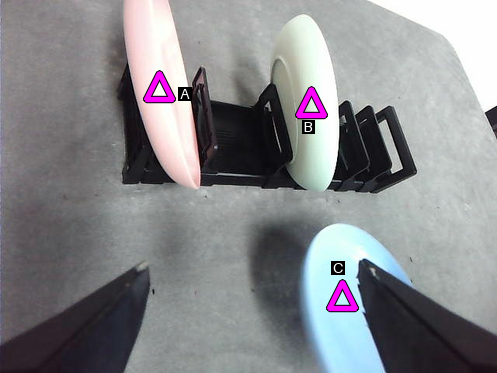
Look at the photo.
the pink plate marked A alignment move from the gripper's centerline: left 6.8 cm, up 5.0 cm
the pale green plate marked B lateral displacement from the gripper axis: right 5.2 cm
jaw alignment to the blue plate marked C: right 9.0 cm, down 16.4 cm
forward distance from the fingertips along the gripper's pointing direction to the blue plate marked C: 20.0 cm
